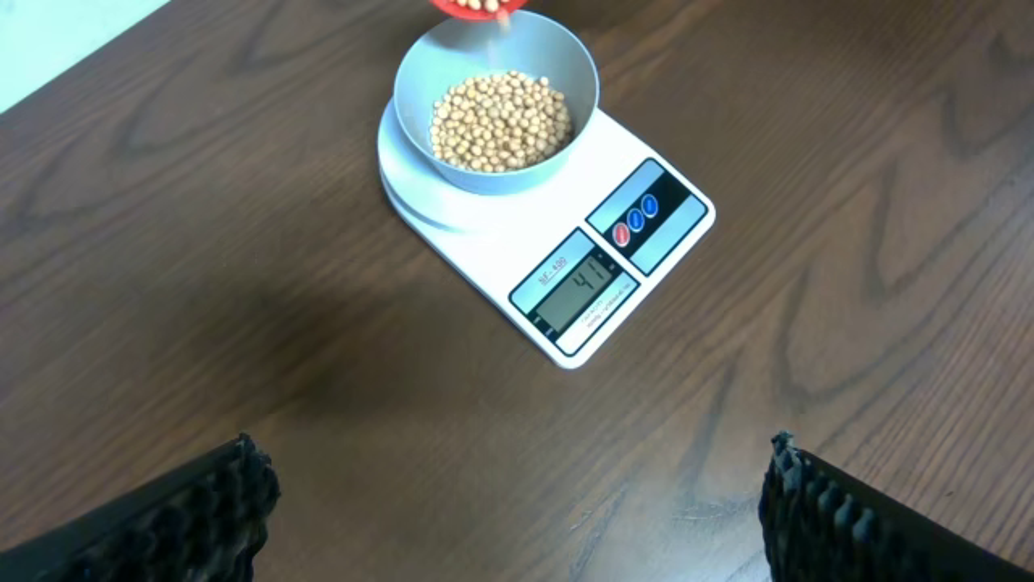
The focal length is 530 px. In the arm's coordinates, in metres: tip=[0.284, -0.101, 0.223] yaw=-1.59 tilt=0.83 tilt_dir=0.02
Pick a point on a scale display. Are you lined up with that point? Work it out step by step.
Scale display: pixel (582, 288)
Spot straight below the gripper: (532, 489)
Error right in the image: about 0.032 m
Error up in the image: about 0.120 m
Image right, in the arm's axes = (cos(yaw), sin(yaw)) = (cos(-1.59), sin(-1.59)) = (-0.019, -1.000)
Image up, in the arm's axes = (-sin(yaw), cos(yaw)) = (1.000, -0.019)
Move = error right * image right + error up * image up = 0.032 * (-0.019, -1.000) + 0.120 * (1.000, -0.019) = (0.119, -0.034) m
New position = tip + move = (0.284, -0.101) + (0.119, -0.034) = (0.403, -0.135) m
Distance to move = sqrt(0.119^2 + (-0.034)^2) = 0.124 m
Lined up (within 0.02 m)? 0.124 >= 0.02, so no
